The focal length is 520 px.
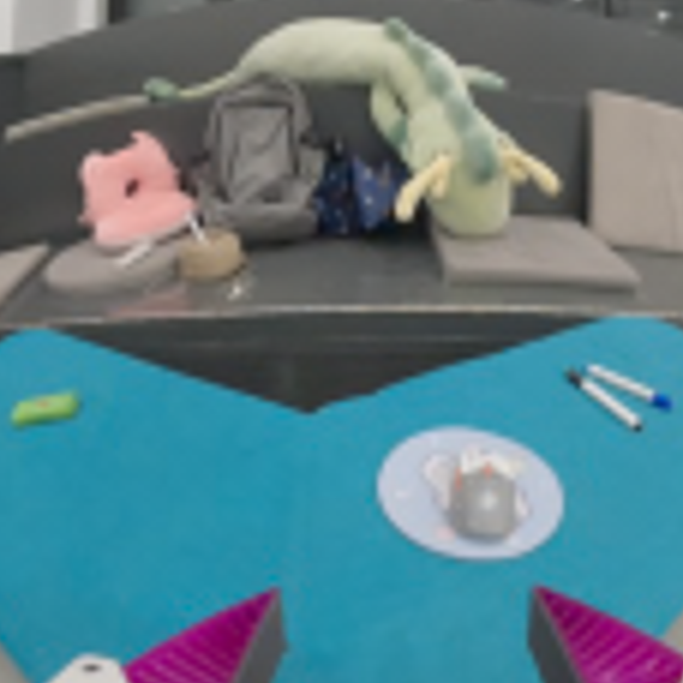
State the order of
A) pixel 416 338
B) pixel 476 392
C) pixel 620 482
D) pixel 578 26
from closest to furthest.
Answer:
pixel 620 482 → pixel 476 392 → pixel 416 338 → pixel 578 26

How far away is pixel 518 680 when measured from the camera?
336 mm

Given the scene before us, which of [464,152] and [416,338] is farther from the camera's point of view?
[464,152]

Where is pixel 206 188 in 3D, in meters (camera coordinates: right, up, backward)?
(-0.354, 0.398, -1.293)

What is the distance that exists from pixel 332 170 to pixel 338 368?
1.864 ft

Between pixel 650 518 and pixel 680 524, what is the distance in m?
0.038

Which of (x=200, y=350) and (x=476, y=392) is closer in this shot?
(x=476, y=392)

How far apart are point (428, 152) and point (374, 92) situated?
1.041ft

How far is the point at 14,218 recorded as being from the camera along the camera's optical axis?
1446 mm

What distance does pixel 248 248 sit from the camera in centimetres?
133.8

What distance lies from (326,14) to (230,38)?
364 millimetres

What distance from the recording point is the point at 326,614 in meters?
0.410

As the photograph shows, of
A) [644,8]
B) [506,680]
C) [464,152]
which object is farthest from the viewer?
[644,8]

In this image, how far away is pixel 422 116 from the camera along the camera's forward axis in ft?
3.861

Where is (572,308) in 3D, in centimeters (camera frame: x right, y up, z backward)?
(45.5, 7.4, -97.5)

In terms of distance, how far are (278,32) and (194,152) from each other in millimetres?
469

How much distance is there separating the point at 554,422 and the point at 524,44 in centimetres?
168.2

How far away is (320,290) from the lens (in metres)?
1.061

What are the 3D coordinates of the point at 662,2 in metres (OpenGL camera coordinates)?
(1.740, 2.073, -2.119)

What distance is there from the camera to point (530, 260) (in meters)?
1.118

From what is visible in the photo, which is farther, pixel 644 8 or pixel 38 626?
pixel 644 8

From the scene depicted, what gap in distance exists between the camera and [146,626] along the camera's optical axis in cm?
39.6

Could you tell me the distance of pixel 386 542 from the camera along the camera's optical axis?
1.576ft
